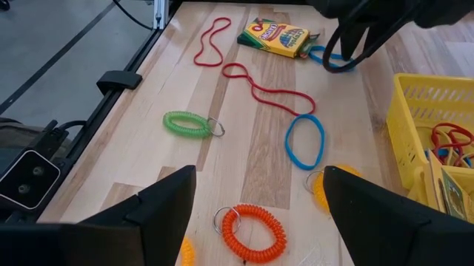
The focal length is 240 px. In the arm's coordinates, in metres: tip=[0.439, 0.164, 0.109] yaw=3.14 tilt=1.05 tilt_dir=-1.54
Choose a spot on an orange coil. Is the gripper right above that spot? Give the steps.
Orange coil: pixel (257, 213)
Going straight down, the gripper lands at: (258, 247)
Gap right in the image ≈ 0.001 m
Gap up in the image ≈ 0.027 m
Image right, in the arm's axes = (cos(yaw), sin(yaw)) = (cos(3.14), sin(3.14)) = (-1.000, 0.002)
Image up, in the arm's axes = (-sin(yaw), cos(yaw)) = (-0.002, -1.000)
Move = gap right × image right + gap up × image up = 0.001 × (-1.000, 0.002) + 0.027 × (-0.002, -1.000) = (-0.001, -0.027) m
Goal = tip + move = (0.439, 0.164) + (-0.001, -0.027) = (0.438, 0.137) m
Length of the move = √((-0.001)² + (-0.027)²) = 0.027 m
Lined up (within 0.02 m)? 0.027 ≥ 0.02, so no
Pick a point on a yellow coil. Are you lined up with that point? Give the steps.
Yellow coil: pixel (316, 189)
Going straight down, the gripper lands at: (258, 247)
Gap right in the image ≈ 0.058 m
Gap up in the image ≈ 0.048 m
Image right, in the arm's axes = (cos(yaw), sin(yaw)) = (cos(3.14), sin(3.14)) = (-1.000, 0.002)
Image up, in the arm's axes = (-sin(yaw), cos(yaw)) = (-0.002, -1.000)
Move = gap right × image right + gap up × image up = 0.058 × (-1.000, 0.002) + 0.048 × (-0.002, -1.000) = (-0.058, -0.048) m
Goal = tip + move = (0.439, 0.164) + (-0.058, -0.048) = (0.381, 0.116) m
Length of the move = √((-0.058)² + (-0.048)²) = 0.075 m
Lined up (within 0.02 m)? 0.075 ≥ 0.02, so no
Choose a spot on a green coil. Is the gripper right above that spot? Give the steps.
Green coil: pixel (200, 133)
Going straight down, the gripper lands at: (258, 247)
Gap right in the image ≈ -0.058 m
Gap up in the image ≈ 0.120 m
Image right, in the arm's axes = (cos(yaw), sin(yaw)) = (cos(3.14), sin(3.14)) = (-1.000, 0.002)
Image up, in the arm's axes = (-sin(yaw), cos(yaw)) = (-0.002, -1.000)
Move = gap right × image right + gap up × image up = -0.058 × (-1.000, 0.002) + 0.120 × (-0.002, -1.000) = (0.058, -0.120) m
Goal = tip + move = (0.439, 0.164) + (0.058, -0.120) = (0.497, 0.044) m
Length of the move = √(0.058² + (-0.120)²) = 0.133 m
Lined up (within 0.02 m)? 0.133 ≥ 0.02, so no
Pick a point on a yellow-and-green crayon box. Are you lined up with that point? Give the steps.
Yellow-and-green crayon box: pixel (278, 38)
Going straight down, the gripper lands at: (258, 247)
Gap right in the image ≈ 0.049 m
Gap up in the image ≈ 0.293 m
Image right, in the arm's axes = (cos(yaw), sin(yaw)) = (cos(3.14), sin(3.14)) = (-1.000, 0.002)
Image up, in the arm's axes = (-sin(yaw), cos(yaw)) = (-0.002, -1.000)
Move = gap right × image right + gap up × image up = 0.049 × (-1.000, 0.002) + 0.293 × (-0.002, -1.000) = (-0.050, -0.293) m
Goal = tip + move = (0.439, 0.164) + (-0.050, -0.293) = (0.389, -0.129) m
Length of the move = √((-0.050)² + (-0.293)²) = 0.297 m
Lined up (within 0.02 m)? 0.297 ≥ 0.02, so no
